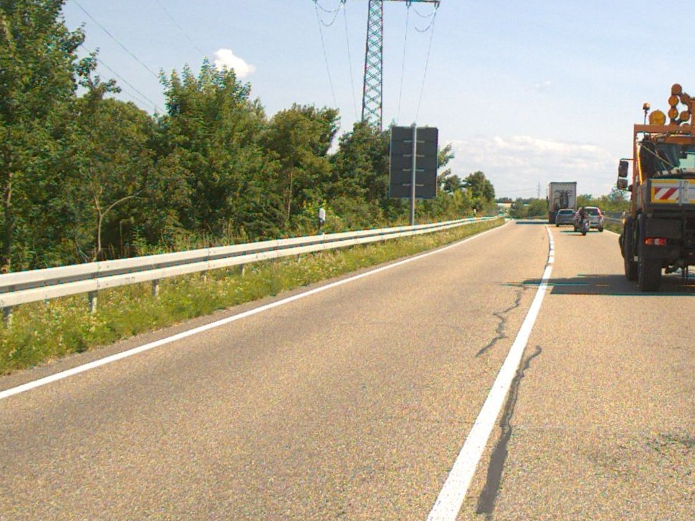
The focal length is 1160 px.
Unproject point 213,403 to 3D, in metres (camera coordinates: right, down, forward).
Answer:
(-1.00, 1.03, 9.11)

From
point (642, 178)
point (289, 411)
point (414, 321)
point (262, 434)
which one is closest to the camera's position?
point (262, 434)

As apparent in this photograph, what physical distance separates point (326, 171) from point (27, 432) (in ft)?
154

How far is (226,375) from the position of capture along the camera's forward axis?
1057 centimetres

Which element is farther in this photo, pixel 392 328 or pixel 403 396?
pixel 392 328

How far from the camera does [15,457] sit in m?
7.32

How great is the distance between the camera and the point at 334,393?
31.4ft

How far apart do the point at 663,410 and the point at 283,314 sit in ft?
26.5

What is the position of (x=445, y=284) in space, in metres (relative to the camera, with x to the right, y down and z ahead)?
(1.88, 0.44, 22.34)

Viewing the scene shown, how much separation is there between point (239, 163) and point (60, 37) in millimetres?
11138

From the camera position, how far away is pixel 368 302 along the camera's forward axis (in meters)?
18.2

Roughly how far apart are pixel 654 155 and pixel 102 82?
1756 cm

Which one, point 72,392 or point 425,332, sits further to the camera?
point 425,332

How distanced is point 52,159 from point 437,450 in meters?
22.1

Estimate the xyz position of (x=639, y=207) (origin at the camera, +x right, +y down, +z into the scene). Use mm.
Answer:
(5614, -968, 22024)

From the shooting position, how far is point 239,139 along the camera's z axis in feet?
132

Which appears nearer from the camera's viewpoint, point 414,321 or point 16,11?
point 414,321

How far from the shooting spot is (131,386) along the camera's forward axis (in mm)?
10108

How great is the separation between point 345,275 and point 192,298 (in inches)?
358

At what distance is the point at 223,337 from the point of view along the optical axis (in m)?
13.4

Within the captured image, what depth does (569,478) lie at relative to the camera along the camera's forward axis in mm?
6543

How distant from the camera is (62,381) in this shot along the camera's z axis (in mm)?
10254

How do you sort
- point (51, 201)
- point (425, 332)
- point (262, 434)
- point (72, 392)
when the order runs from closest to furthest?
point (262, 434) → point (72, 392) → point (425, 332) → point (51, 201)
